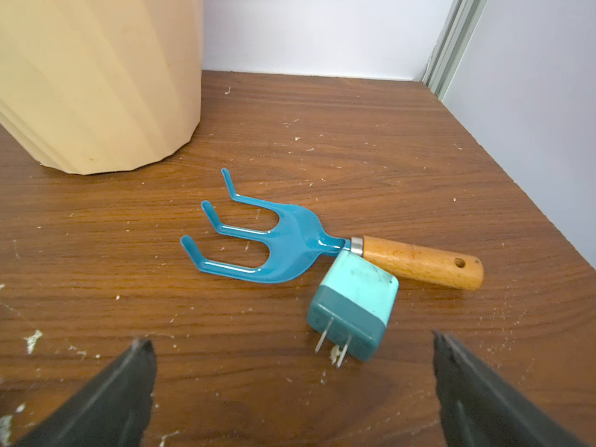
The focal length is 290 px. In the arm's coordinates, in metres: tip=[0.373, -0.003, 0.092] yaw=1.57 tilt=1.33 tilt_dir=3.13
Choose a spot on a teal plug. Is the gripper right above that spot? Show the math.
Teal plug: at (350, 307)
Going straight down, the gripper lands at: (281, 424)
Error right in the picture ≈ 0.037 m
Error up in the picture ≈ 0.043 m
Picture right, in the arm's axes = (cos(yaw), sin(yaw)) = (cos(1.57), sin(1.57)) = (0.001, 1.000)
Picture up, in the arm's axes = (-sin(yaw), cos(yaw)) = (-1.000, 0.001)
Move = error right · picture right + error up · picture up = 0.037 · (0.001, 1.000) + 0.043 · (-1.000, 0.001) = (-0.043, 0.037) m
Target = tip + move = (0.373, -0.003) + (-0.043, 0.037) = (0.330, 0.034) m
Length of the move = √((-0.043)² + 0.037²) = 0.057 m
Lined up (within 0.02 m)? 0.057 ≥ 0.02, so no
